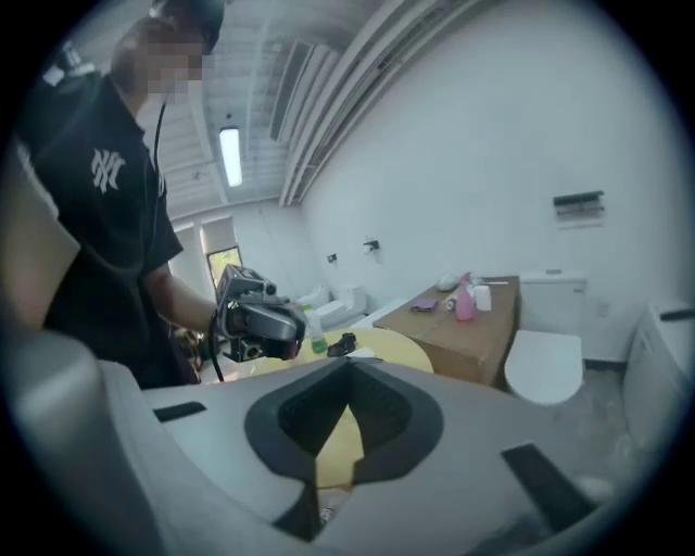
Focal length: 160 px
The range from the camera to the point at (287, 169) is 2.4 metres.
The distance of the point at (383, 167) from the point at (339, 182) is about 0.9 metres.
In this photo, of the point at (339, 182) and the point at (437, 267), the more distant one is the point at (339, 182).
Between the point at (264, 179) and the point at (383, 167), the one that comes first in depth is the point at (383, 167).
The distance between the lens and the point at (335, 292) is 3.1 metres.
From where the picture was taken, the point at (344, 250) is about 2.5 metres away.
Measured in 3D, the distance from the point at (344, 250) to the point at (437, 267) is 1.5 metres.
